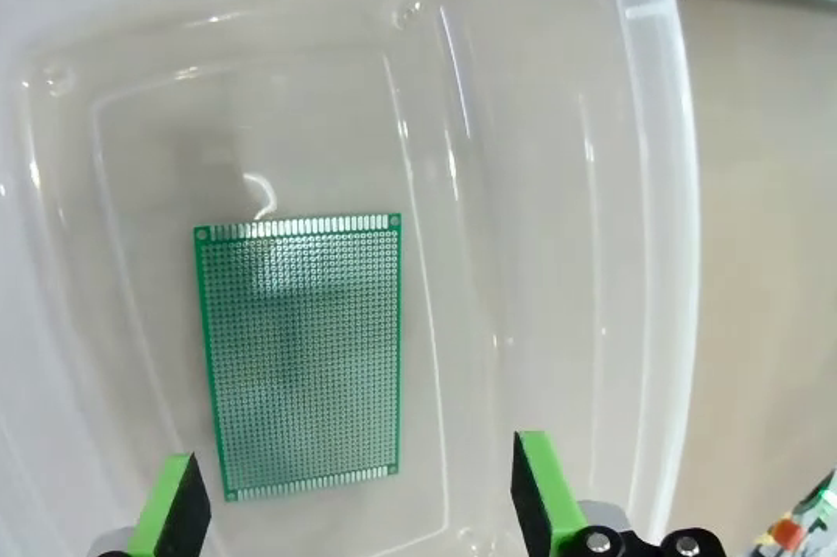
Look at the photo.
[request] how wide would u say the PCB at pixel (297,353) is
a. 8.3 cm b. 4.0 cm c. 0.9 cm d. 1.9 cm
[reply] a.
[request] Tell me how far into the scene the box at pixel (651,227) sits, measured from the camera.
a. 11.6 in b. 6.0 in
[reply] b.
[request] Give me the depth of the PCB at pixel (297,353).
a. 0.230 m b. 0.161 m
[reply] a.
